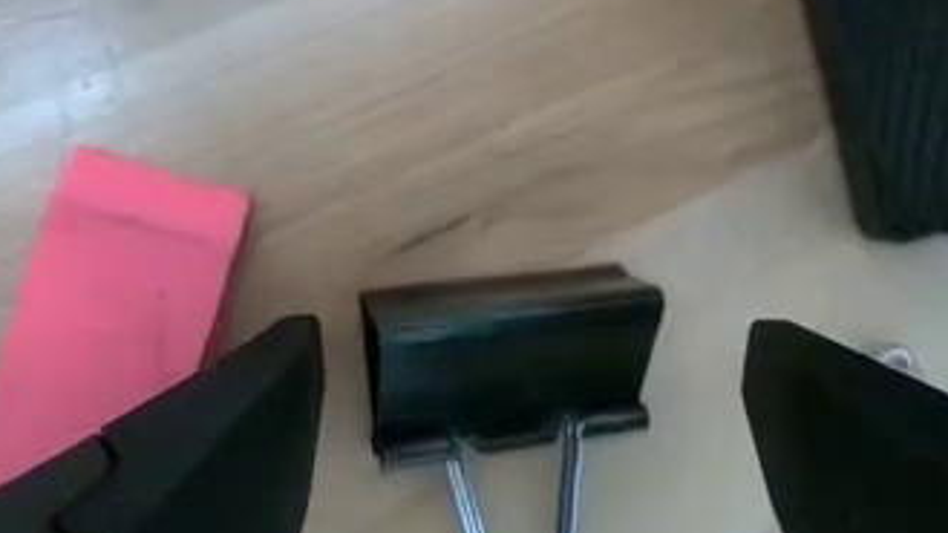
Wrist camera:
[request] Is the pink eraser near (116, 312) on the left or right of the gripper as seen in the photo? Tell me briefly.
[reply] My answer: left.
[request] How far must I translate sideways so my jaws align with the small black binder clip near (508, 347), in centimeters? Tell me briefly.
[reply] Probably 0.4 cm left.
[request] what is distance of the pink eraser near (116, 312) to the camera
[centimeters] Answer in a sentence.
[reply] The camera is 10.2 cm from the pink eraser near (116, 312).
